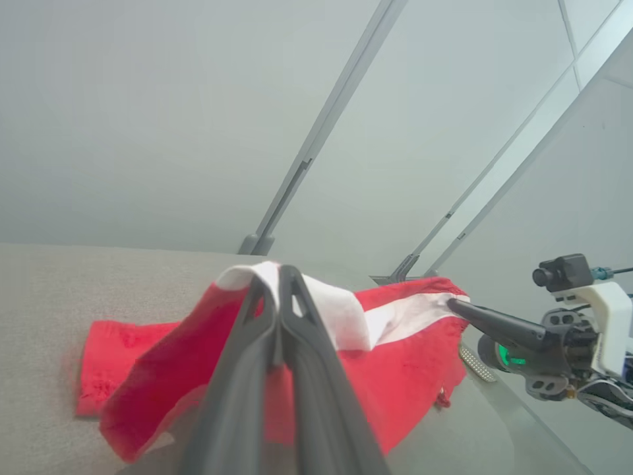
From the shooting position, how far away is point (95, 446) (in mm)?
229

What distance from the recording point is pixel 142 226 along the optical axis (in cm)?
65.9

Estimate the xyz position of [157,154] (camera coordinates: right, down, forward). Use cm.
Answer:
(-29.8, -15.5, 57.7)

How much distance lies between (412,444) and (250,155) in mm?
601

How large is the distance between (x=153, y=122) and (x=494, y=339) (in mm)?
574

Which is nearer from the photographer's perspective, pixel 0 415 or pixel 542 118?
pixel 0 415

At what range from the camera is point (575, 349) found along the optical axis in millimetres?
280

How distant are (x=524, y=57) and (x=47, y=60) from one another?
47.30 inches

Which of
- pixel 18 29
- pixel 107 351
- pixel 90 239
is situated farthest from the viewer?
pixel 90 239

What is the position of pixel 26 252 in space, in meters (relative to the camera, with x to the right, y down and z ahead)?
(-0.326, 0.017, 0.328)

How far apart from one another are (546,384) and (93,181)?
0.670 meters

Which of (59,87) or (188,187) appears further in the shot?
(188,187)

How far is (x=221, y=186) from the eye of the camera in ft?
2.387

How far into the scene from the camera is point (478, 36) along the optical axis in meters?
0.875

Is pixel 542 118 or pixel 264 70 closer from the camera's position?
pixel 264 70

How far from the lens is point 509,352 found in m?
0.309

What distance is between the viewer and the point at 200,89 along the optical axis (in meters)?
0.549

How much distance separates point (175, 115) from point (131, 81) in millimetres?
93

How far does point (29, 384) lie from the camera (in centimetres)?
23.2

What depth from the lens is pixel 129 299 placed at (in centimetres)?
35.5

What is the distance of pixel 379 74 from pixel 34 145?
71.2 cm

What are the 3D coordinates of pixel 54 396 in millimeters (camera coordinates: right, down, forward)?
(-209, 128, 236)

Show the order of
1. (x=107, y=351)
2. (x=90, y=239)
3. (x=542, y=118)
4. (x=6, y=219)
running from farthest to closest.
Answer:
(x=542, y=118)
(x=90, y=239)
(x=6, y=219)
(x=107, y=351)
